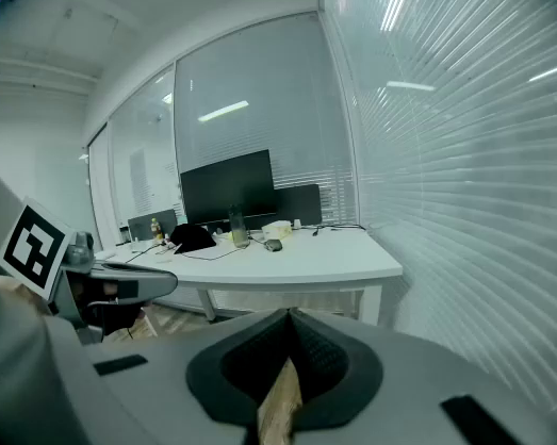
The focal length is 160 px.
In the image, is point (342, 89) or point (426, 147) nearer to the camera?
point (426, 147)

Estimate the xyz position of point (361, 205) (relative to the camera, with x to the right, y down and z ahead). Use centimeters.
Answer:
(48.6, -10.1, 87.6)

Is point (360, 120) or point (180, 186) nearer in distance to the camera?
point (360, 120)

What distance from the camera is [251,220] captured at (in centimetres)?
103.0

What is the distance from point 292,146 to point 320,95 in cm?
38.3

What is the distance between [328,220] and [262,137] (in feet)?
2.209

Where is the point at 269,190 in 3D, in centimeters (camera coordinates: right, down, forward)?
(-4.6, -17.6, 86.1)

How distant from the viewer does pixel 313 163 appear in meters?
0.932

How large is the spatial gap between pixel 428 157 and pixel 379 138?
31.2 centimetres

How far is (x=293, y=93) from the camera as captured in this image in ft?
2.883

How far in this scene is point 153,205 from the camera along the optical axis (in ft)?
4.321

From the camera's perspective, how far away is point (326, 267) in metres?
0.419

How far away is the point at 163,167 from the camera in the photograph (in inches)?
47.67

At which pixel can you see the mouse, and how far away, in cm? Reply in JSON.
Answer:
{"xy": [274, 245], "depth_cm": 61.5}

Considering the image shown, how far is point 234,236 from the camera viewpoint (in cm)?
73.0

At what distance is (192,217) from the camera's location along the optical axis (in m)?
0.993

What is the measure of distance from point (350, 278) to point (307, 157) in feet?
2.561
